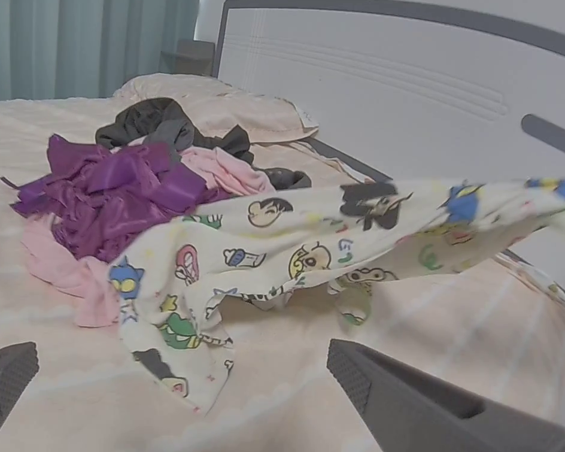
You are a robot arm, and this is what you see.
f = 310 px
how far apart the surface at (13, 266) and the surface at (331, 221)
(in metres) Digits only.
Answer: 0.335
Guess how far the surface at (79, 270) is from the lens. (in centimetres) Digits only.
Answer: 27.4
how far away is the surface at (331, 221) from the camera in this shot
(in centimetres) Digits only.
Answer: 25.7
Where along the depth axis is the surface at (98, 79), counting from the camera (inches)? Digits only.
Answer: 46.1
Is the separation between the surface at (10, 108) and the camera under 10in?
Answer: no
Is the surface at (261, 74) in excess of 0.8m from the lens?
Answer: yes
